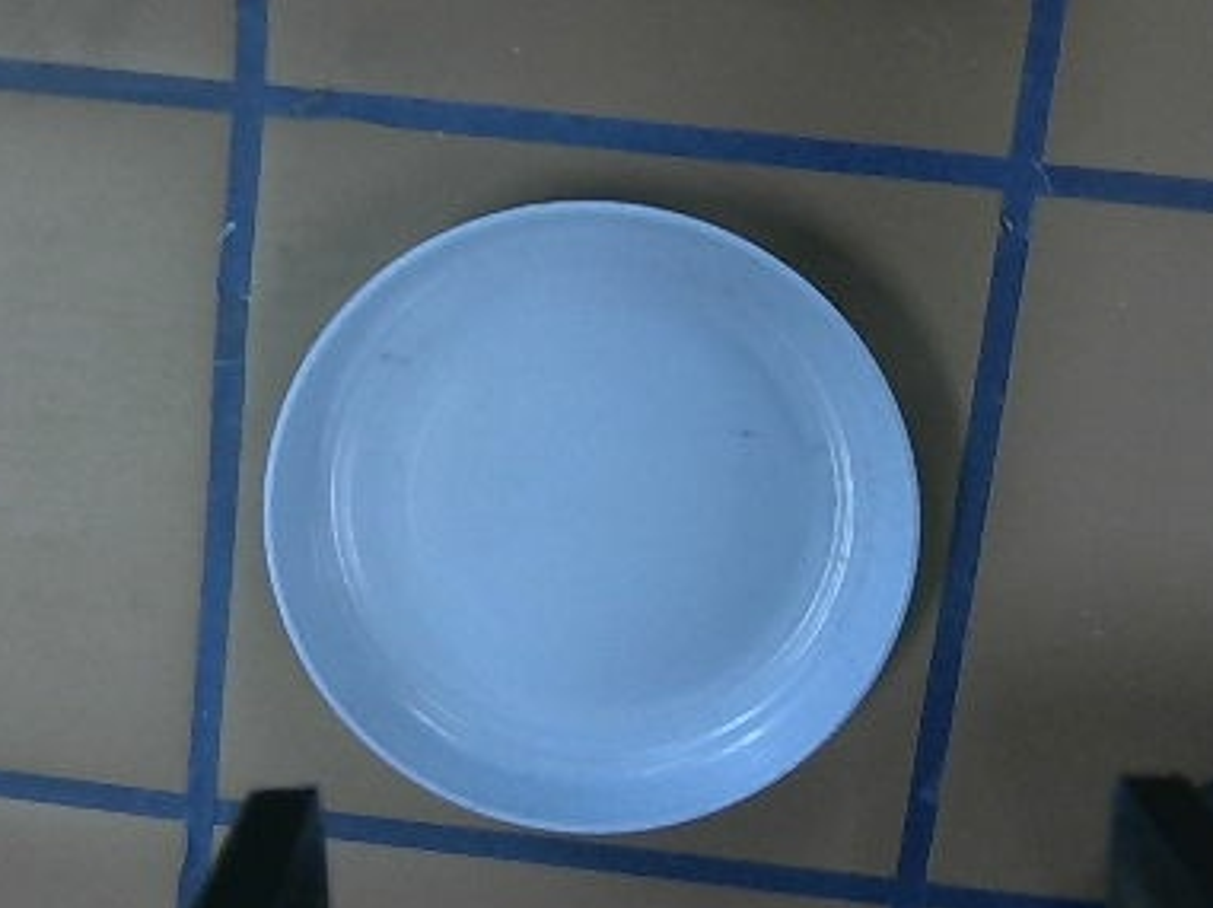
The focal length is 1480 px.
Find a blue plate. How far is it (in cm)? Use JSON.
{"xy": [590, 511], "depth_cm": 47.8}
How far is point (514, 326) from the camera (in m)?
0.467
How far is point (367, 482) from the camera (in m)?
0.476
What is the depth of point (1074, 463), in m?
0.468
